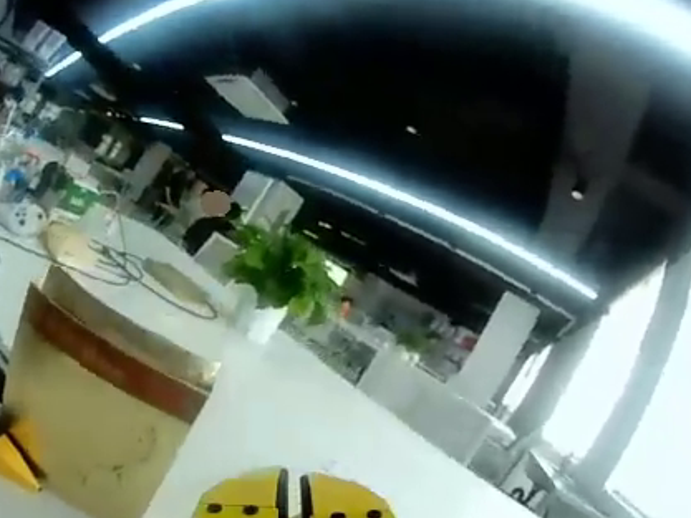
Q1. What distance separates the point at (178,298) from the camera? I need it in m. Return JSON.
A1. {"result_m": 0.84}

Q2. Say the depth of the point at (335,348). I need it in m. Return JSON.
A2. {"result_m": 3.77}

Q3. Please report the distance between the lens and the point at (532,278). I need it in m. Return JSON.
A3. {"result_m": 4.42}

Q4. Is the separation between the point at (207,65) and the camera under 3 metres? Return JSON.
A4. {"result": false}

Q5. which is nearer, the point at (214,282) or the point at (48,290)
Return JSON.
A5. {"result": "point at (48,290)"}

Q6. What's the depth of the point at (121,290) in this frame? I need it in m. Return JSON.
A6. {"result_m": 0.64}

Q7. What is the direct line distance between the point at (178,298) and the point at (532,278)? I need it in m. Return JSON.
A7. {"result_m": 4.71}

